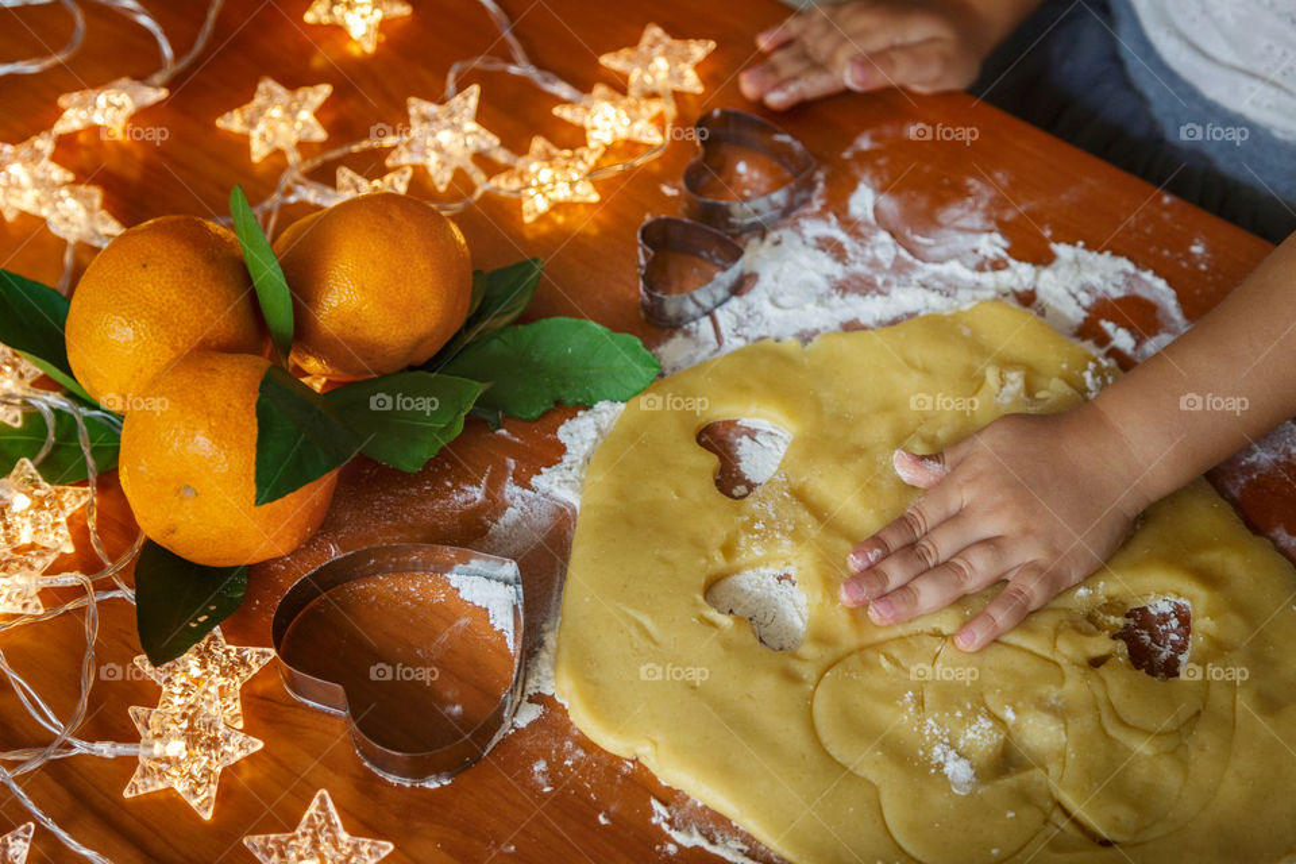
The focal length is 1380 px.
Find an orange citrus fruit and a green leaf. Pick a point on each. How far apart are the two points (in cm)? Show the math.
Orange citrus fruit: pixel (211, 467), depth ~ 39.5 cm
Green leaf: pixel (555, 366), depth ~ 48.9 cm
Gap across the image ~ 9.8 cm
Depth gap = 48.9 - 39.5 = 9.4 cm
Straight-line distance = sqrt(gap across the image**2 + depth gap**2) = sqrt(9.8**2 + 9.4**2) = 13.6 cm
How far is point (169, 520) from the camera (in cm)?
40.6
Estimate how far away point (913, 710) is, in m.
0.423
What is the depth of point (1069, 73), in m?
0.636
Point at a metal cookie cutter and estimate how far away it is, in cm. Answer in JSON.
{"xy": [336, 694], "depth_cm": 42.5}
